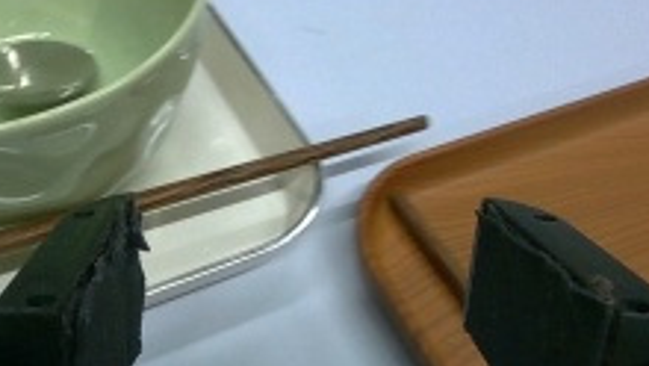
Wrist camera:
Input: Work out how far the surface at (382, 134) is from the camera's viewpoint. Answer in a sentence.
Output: The depth is 20.4 centimeters.
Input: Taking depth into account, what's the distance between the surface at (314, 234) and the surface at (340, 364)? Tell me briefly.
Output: Roughly 4.3 centimeters.
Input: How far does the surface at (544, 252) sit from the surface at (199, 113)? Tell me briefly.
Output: Looks like 15.8 centimeters.
